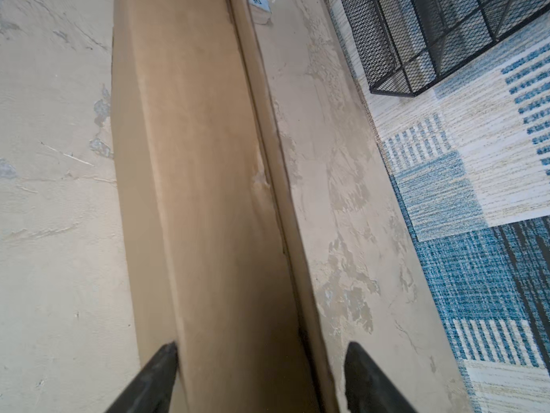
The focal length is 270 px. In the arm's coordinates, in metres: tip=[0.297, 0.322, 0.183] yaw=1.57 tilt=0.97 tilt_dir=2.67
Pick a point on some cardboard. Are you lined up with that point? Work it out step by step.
Cardboard: at (209, 272)
Where the gripper would land if lowered straight down: (256, 362)
Gap right in the image ~ -0.018 m
Gap up in the image ~ 0.028 m
Image right, in the arm's axes = (cos(yaw), sin(yaw)) = (cos(1.57), sin(1.57)) = (0.001, 1.000)
Image up, in the arm's axes = (-sin(yaw), cos(yaw)) = (-1.000, 0.001)
Move = gap right * image right + gap up * image up = -0.018 * (0.001, 1.000) + 0.028 * (-1.000, 0.001) = (-0.028, -0.018) m
Goal = tip + move = (0.297, 0.322) + (-0.028, -0.018) = (0.269, 0.304) m
Distance to move = sqrt((-0.028)**2 + (-0.018)**2) = 0.033 m
Lined up (within 0.02 m)? 0.033 >= 0.02, so no
